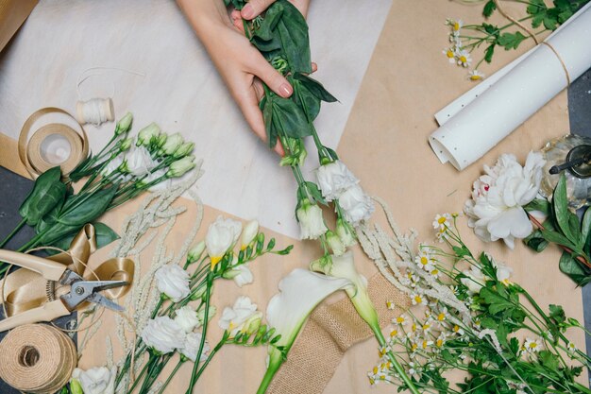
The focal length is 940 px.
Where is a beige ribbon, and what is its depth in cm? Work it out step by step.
Position in the image: (42, 135)
Edge pixels: (18, 145), (87, 142)
Size in pixels = sqrt((87 - 18)**2 + (145 - 142)**2) = 69 px
Actual size ~ 9.0 cm
Distance = focal length * actual size / size in pixels = 940 * 9.0 / 69 = 122.6 cm
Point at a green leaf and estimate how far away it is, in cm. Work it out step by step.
Position in the image: (89, 208)
Edge pixels: (61, 223), (116, 191)
Size in pixels = sqrt((116 - 61)**2 + (223 - 191)**2) = 64 px
Actual size ~ 8.0 cm
Distance = focal length * actual size / size in pixels = 940 * 8.0 / 64 = 117.5 cm
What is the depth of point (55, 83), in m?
1.251
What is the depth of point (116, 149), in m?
1.233
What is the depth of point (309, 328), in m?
1.209
